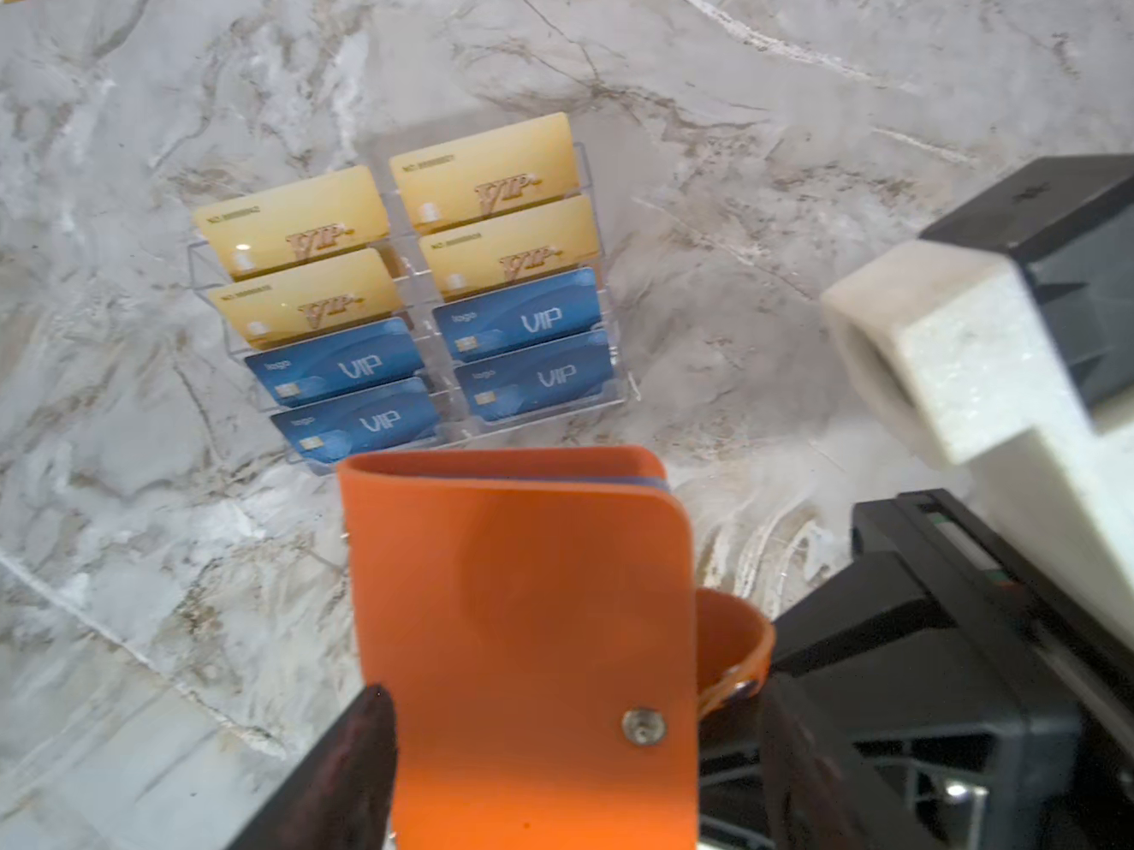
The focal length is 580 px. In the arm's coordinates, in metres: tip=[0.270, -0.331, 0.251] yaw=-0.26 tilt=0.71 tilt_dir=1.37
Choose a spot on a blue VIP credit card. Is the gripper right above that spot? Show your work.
Blue VIP credit card: at (549, 309)
Spot straight below the gripper: (594, 595)
Error right in the picture ≈ -0.021 m
Error up in the picture ≈ 0.139 m
Picture right, in the arm's axes = (cos(yaw), sin(yaw)) = (cos(-0.26), sin(-0.26)) = (0.966, -0.257)
Picture up, in the arm's axes = (-sin(yaw), cos(yaw)) = (0.257, 0.966)
Move = error right × picture right + error up × picture up = -0.021 × (0.966, -0.257) + 0.139 × (0.257, 0.966) = (0.015, 0.140) m
Goal = tip + move = (0.270, -0.331) + (0.015, 0.140) = (0.285, -0.191) m
Distance to move = √(0.015² + 0.140²) = 0.141 m
Lined up (within 0.02 m)? 0.141 ≥ 0.02, so no
